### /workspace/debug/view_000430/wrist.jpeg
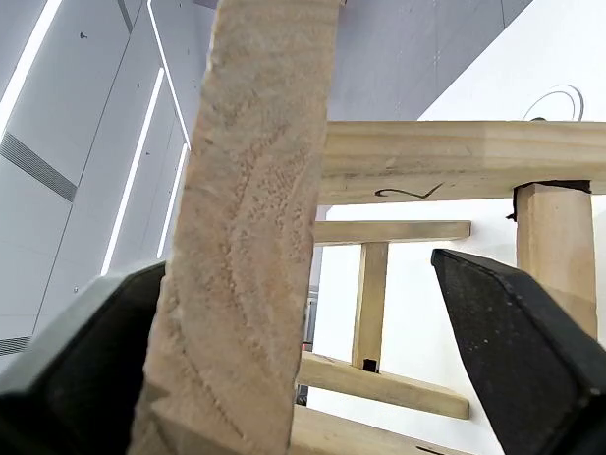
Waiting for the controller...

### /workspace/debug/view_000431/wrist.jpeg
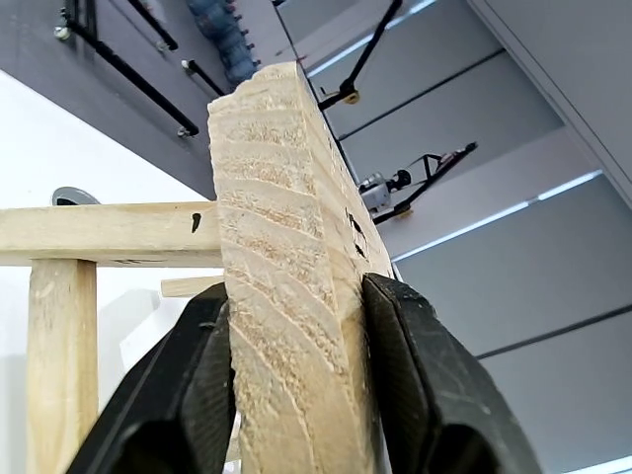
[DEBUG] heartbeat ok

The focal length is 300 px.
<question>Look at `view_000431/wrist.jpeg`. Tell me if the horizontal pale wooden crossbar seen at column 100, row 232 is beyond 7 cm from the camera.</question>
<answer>yes</answer>
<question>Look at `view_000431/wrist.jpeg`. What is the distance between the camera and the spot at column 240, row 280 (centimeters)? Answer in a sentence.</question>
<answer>The camera's distance to the spot at column 240, row 280 comes out to 7.5 cm.</answer>
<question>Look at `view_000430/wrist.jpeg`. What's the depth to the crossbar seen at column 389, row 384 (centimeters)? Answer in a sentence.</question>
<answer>The estimated depth of the crossbar seen at column 389, row 384 from the camera is 24.5 cm.</answer>
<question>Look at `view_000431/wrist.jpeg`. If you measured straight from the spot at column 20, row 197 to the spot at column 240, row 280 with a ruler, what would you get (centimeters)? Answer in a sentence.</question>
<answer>Measured in 3D, the distance from the spot at column 20, row 197 to the spot at column 240, row 280 is 29.1 cm.</answer>
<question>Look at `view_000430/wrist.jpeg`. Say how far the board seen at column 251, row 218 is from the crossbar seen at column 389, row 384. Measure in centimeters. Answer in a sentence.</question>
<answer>Measured point to point, the board seen at column 251, row 218 and the crossbar seen at column 389, row 384 are 23.7 cm apart.</answer>
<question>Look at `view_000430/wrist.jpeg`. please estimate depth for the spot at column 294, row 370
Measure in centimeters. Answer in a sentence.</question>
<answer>The scene depth at the spot at column 294, row 370 is 6.7 cm.</answer>
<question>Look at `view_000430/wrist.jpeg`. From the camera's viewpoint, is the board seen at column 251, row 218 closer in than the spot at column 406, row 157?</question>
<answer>yes</answer>
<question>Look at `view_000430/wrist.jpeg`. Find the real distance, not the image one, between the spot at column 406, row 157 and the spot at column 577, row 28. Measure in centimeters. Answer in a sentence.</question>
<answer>The straight-line distance between the spot at column 406, row 157 and the spot at column 577, row 28 is 25.5 cm.</answer>
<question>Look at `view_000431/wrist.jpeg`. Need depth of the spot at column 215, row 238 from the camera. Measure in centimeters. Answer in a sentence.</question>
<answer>The distance from the camera to the spot at column 215, row 238 is 9.6 cm.</answer>
